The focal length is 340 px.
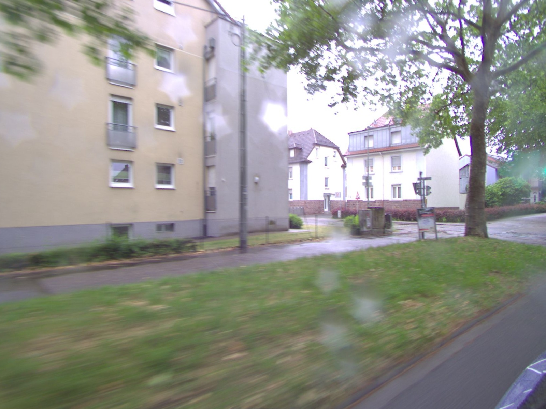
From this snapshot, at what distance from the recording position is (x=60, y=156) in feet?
43.1

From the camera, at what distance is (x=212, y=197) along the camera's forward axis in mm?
16996

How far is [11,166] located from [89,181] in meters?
2.61

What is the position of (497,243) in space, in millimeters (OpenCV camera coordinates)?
(7080, 1189, 10880)

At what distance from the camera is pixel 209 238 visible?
1611 centimetres

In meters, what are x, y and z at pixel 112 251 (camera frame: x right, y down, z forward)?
(-4.71, 1.31, 9.82)

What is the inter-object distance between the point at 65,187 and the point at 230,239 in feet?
23.2

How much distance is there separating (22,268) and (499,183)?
51.0m

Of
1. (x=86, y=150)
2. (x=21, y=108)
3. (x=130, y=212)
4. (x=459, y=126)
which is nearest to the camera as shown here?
(x=21, y=108)

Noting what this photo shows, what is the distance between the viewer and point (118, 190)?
1463 cm

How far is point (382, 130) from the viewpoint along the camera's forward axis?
3844 cm

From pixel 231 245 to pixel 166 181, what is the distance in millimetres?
5725

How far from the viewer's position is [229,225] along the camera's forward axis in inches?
668

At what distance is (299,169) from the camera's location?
155 ft

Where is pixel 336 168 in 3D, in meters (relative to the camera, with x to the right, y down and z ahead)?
(9.73, -5.34, 51.94)

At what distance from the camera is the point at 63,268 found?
8.56 metres

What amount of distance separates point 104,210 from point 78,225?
112 cm

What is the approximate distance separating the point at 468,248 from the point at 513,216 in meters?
27.5

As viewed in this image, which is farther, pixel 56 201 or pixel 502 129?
pixel 502 129

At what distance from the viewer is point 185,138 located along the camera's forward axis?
16.8 m

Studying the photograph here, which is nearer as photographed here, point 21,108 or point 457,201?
point 21,108

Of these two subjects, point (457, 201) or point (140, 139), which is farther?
point (457, 201)

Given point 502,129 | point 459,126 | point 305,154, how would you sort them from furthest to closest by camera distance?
point 305,154 > point 502,129 > point 459,126
